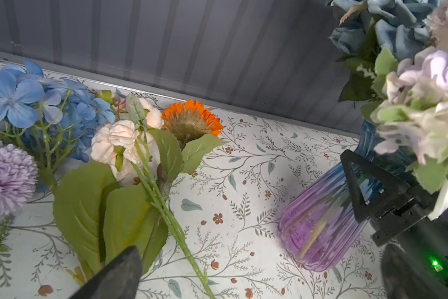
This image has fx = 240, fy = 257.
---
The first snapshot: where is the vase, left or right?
right

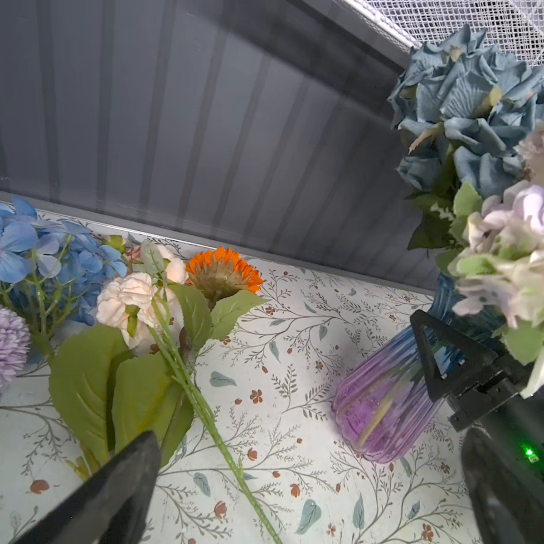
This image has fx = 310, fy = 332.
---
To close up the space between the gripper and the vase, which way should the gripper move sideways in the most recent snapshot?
right

